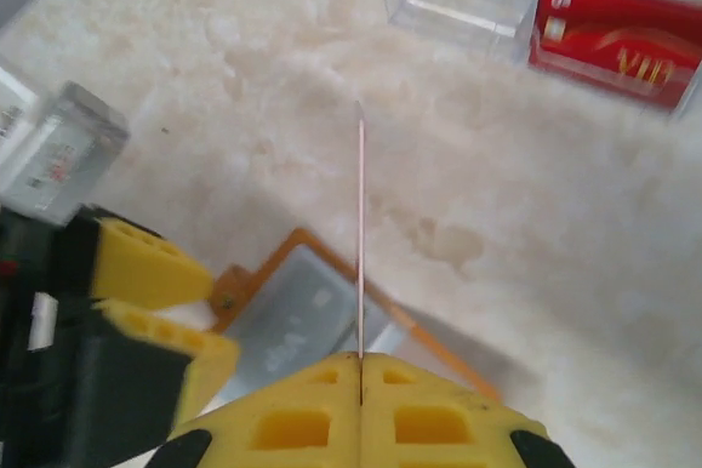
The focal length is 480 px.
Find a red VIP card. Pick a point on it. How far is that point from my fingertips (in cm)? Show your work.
Where the fingertips would meet: pixel (363, 378), depth ≈ 9.3 cm
Red VIP card: pixel (625, 40), depth ≈ 25.2 cm
Forward = object depth − fingertip depth = 25.2 − 9.3 = 15.9 cm
Right of the fingertips ≈ 14.1 cm
Down from the fingertips ≈ -11.9 cm
Straight-line distance = √(forward² + right² + down²) = √(15.9² + 14.1² + (-11.9)²) = 24.4 cm
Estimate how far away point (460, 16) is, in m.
0.33
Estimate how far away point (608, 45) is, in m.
0.26
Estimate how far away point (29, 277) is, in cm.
17.0
